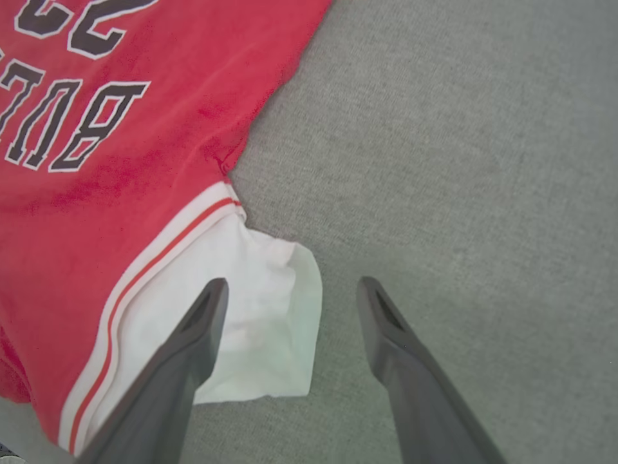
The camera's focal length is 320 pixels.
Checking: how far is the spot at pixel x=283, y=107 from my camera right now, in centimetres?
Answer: 18 centimetres
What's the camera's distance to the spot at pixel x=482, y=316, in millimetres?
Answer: 165 millimetres
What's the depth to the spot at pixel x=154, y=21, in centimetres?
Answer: 19 centimetres
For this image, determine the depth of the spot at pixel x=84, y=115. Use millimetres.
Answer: 182 millimetres
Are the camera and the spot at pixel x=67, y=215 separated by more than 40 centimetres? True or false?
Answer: false
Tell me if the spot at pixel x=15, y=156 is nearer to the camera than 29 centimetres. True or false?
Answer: true
